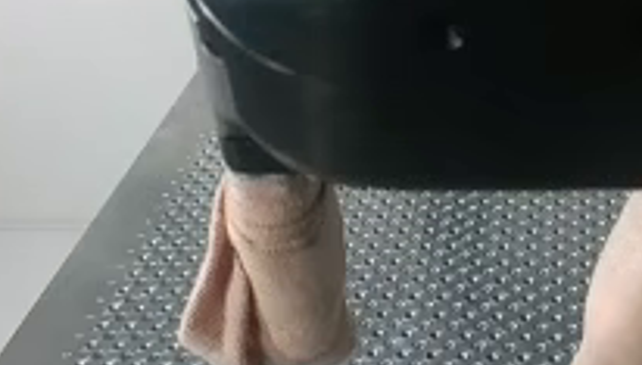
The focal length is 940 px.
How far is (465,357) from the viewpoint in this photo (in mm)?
608

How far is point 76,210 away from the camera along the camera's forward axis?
2.06 meters

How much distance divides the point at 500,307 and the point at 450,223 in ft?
0.36

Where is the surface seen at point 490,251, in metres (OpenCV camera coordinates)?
(0.127, 0.051, 0.699)

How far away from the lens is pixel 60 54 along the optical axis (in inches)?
72.25

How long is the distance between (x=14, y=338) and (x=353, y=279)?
24.5cm

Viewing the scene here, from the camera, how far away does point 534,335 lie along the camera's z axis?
61.5cm

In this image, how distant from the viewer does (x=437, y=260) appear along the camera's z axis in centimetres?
70.0

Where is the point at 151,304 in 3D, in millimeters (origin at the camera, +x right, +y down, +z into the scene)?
(-124, 90, 708)

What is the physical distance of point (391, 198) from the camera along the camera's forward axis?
779 millimetres

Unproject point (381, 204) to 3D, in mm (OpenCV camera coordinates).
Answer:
(49, 18, 775)

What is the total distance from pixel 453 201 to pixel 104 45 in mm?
1174

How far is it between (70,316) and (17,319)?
1.25 m

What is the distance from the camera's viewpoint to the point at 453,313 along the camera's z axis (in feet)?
2.12

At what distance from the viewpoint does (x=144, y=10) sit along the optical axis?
173.7 centimetres

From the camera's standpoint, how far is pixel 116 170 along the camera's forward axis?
1.97 metres

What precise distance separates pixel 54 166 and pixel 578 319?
1.56 metres
